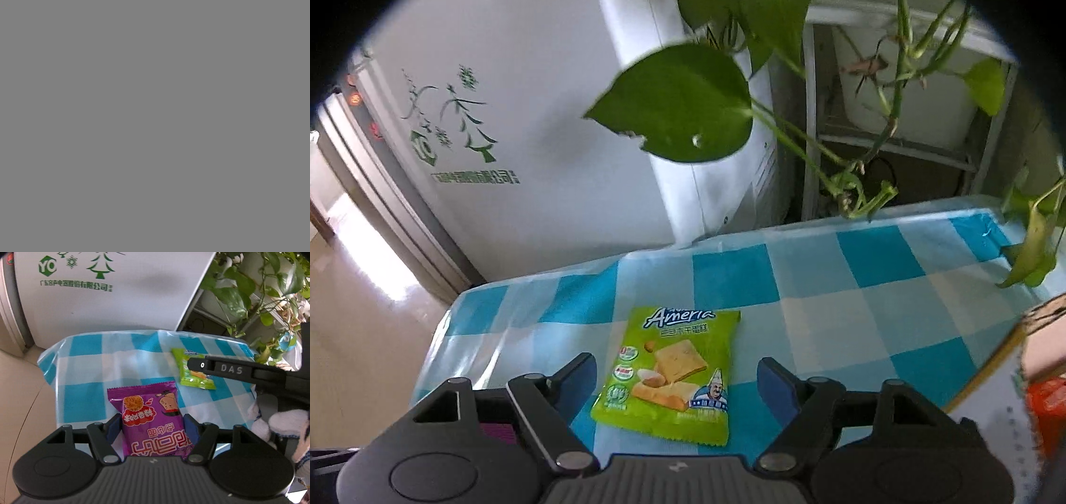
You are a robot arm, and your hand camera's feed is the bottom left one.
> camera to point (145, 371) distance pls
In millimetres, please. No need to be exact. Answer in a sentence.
It's roughly 223 millimetres from the lens.
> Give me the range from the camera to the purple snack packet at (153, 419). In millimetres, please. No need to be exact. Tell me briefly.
Approximately 132 millimetres.
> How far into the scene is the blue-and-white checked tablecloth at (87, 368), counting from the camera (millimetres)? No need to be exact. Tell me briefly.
199 millimetres or so.
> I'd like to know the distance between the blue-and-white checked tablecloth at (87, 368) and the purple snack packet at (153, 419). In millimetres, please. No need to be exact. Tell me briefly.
Straight line: 131 millimetres.
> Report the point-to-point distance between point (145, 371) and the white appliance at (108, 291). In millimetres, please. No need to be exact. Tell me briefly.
Approximately 189 millimetres.
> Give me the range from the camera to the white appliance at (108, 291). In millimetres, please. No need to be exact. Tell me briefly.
243 millimetres.
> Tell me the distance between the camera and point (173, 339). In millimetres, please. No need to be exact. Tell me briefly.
Approximately 291 millimetres.
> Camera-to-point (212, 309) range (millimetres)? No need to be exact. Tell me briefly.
Depth: 507 millimetres.
